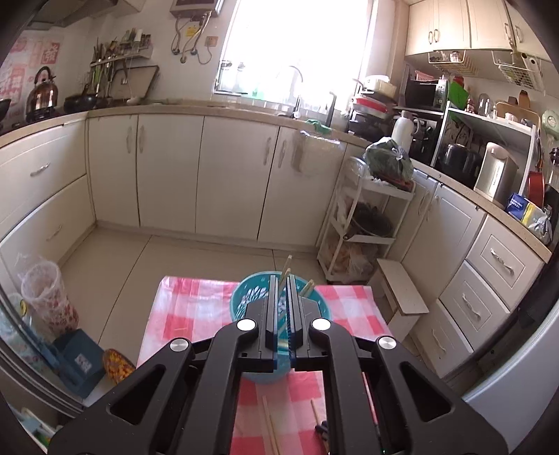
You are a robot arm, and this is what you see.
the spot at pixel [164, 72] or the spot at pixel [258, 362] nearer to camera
spot at pixel [258, 362]
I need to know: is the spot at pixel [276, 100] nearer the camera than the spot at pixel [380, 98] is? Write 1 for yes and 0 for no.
0
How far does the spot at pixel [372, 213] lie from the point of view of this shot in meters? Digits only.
1.140
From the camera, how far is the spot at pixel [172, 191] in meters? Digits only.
1.073
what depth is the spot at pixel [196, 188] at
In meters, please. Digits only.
1.085
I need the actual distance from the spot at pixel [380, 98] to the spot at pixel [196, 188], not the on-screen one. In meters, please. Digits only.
1.348
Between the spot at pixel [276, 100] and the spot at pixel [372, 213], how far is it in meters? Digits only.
1.057
